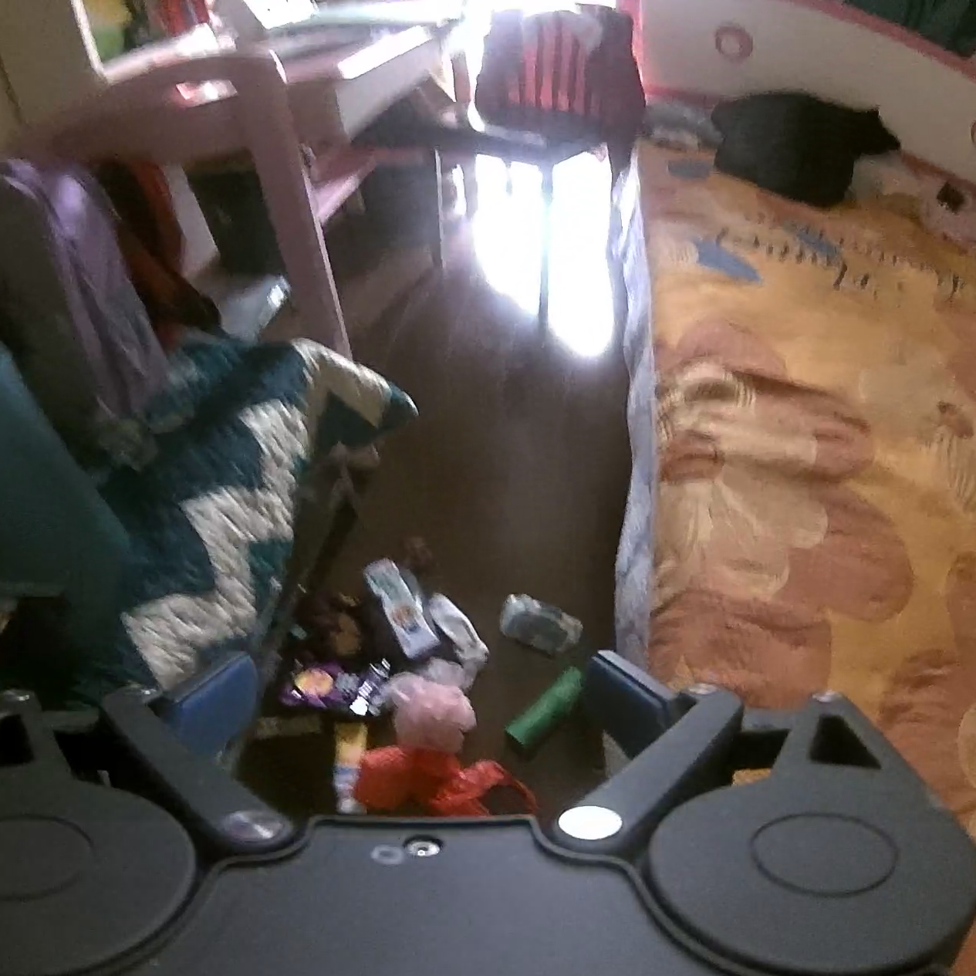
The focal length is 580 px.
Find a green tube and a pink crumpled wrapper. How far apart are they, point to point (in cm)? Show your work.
Green tube: at (545, 710), depth ≈ 77.4 cm
Pink crumpled wrapper: at (433, 707), depth ≈ 74.4 cm
Gap across the image ≈ 15.9 cm
Depth gap = 77.4 − 74.4 = 3.0 cm
Total distance = √(gap across the image² + depth gap²) = √(15.9² + 3.0²) = 16.2 cm
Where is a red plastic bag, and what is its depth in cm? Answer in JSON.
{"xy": [437, 780], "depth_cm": 73.0}
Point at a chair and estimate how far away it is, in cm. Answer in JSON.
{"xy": [553, 86], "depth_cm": 114.4}
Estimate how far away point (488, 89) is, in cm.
122.7
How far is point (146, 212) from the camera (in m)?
0.65
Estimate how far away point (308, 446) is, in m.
0.78
